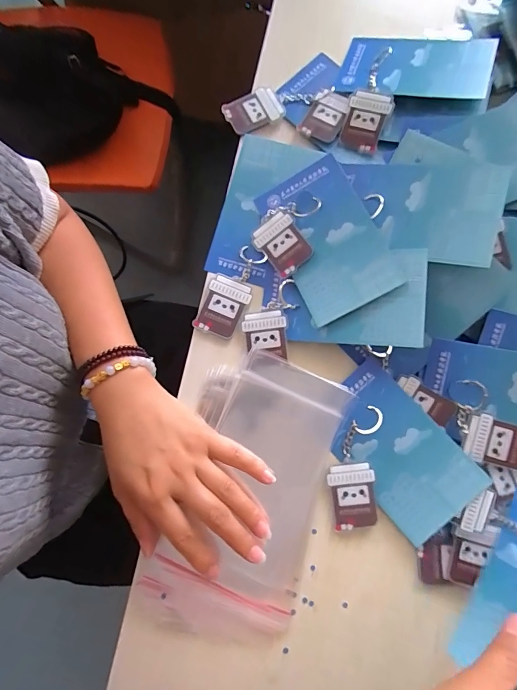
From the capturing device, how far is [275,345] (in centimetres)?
34.1

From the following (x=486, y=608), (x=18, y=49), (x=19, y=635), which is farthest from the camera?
(x=18, y=49)

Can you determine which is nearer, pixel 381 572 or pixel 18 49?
pixel 381 572

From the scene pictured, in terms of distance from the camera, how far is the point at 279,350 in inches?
13.34

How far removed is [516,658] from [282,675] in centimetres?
16.4

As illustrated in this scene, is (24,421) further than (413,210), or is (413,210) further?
(413,210)

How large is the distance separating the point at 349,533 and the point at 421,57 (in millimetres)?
439

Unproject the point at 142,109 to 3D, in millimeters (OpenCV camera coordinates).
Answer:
(-223, -451, 761)

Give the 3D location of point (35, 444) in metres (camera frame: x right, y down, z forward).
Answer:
(-0.168, 0.075, 0.300)

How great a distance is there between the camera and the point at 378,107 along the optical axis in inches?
14.36

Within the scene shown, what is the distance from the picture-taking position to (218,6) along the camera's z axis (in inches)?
34.03

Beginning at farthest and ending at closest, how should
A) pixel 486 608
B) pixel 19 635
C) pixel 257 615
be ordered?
pixel 19 635
pixel 257 615
pixel 486 608

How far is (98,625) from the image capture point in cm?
45.4

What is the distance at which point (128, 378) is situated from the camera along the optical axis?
310mm

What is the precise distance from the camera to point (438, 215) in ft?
1.034

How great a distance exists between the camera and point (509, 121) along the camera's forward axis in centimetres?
32.7

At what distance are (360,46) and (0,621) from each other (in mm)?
702

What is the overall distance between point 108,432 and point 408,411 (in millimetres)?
241

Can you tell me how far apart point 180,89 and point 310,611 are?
121.0cm

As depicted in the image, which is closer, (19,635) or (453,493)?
(453,493)

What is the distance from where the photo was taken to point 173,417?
1.021 feet

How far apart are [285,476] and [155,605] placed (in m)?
0.139

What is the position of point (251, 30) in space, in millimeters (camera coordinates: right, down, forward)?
(-16, -706, 893)
